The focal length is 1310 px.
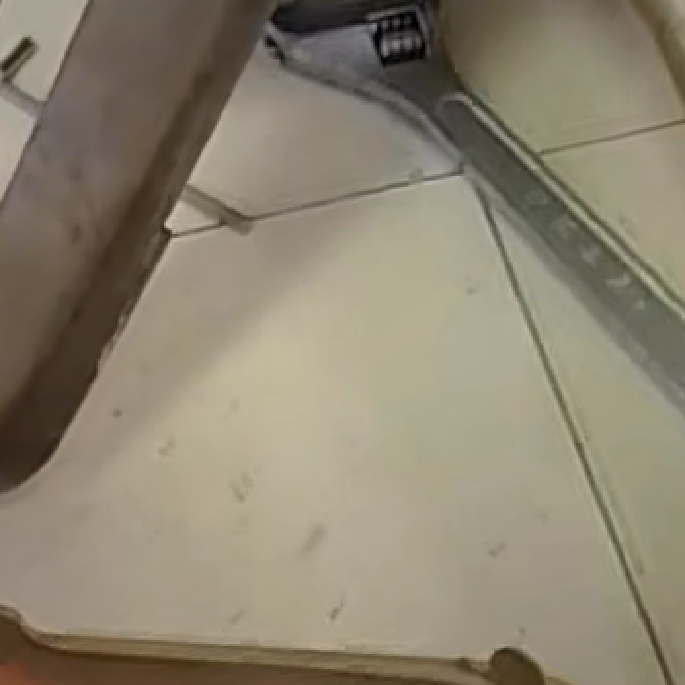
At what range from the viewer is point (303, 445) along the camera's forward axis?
1.552 feet

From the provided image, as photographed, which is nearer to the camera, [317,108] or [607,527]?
[607,527]

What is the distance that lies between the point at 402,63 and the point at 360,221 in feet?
0.232

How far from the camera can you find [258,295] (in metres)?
0.505

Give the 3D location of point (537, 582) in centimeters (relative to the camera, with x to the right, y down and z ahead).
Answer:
(6.7, 8.2, 45.0)

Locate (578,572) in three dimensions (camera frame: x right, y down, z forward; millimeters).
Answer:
(81, 79, 451)

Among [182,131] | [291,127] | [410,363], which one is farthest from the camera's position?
[291,127]

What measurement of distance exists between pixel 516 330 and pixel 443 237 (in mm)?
48

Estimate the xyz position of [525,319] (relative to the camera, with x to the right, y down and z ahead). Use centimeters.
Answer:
(6.9, -0.9, 50.2)

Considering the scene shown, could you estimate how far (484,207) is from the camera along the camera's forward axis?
521mm

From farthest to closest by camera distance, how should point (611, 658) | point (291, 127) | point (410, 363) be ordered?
point (291, 127), point (410, 363), point (611, 658)

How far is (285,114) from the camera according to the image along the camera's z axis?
54.5cm

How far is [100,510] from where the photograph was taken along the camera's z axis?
462 mm

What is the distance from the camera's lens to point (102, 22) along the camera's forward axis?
0.393 meters

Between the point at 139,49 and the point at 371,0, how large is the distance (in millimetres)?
198

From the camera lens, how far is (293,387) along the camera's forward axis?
485 millimetres

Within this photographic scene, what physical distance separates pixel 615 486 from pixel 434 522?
0.216ft

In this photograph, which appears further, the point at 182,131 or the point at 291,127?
the point at 291,127

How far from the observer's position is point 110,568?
1.489 feet

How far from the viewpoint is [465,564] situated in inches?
17.85

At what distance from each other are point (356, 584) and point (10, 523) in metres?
0.124

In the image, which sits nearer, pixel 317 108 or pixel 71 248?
pixel 71 248

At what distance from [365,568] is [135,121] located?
17.2 centimetres
